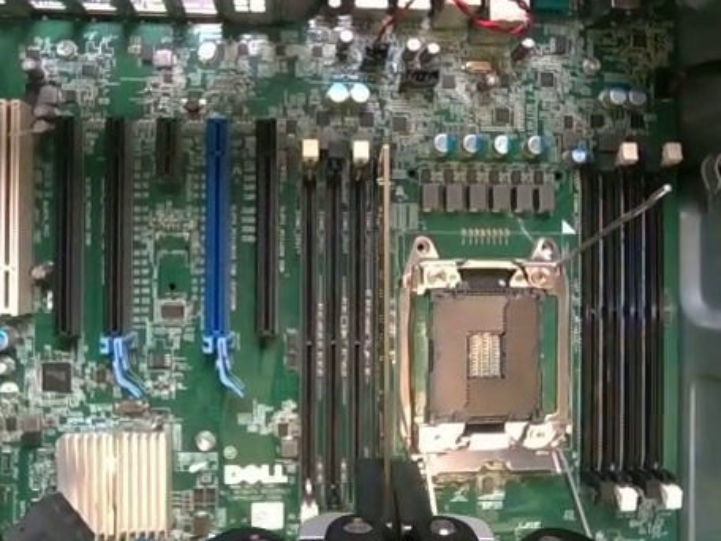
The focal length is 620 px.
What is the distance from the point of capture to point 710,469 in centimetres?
27.4

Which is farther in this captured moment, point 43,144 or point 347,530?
point 43,144

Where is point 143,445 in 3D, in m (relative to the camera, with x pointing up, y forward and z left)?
(-0.072, 0.256, 0.090)

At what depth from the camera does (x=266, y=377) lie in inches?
10.57

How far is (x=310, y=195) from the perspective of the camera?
0.27 metres

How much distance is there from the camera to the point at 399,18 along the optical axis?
0.27m

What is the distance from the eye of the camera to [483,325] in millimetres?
277

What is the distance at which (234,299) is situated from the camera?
26.6cm

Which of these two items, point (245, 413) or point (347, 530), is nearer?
point (347, 530)

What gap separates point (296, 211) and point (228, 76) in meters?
0.07

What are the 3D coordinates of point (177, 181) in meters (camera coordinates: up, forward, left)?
(0.038, 0.260, 0.077)

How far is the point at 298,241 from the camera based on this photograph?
268 millimetres

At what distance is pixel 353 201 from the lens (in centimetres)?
26.8

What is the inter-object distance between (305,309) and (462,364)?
7.3 centimetres

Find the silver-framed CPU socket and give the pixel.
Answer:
[484, 356]

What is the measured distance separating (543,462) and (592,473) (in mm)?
24

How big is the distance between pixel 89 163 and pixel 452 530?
8.65 inches
